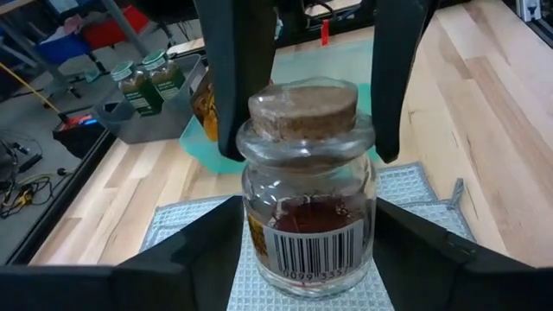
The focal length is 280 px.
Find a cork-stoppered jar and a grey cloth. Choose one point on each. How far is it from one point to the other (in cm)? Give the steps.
Cork-stoppered jar: pixel (306, 136), depth ≈ 6.4 cm
Grey cloth: pixel (403, 188), depth ≈ 29.4 cm
Offset in the image plane ≈ 13.1 cm
Depth offset = 29.4 − 6.4 = 23.0 cm
Distance = √(offset in the image plane² + depth offset²) = √(13.1² + 23.0²) = 26.5 cm
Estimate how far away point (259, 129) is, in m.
0.071
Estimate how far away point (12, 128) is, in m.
3.201
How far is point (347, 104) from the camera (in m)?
0.064
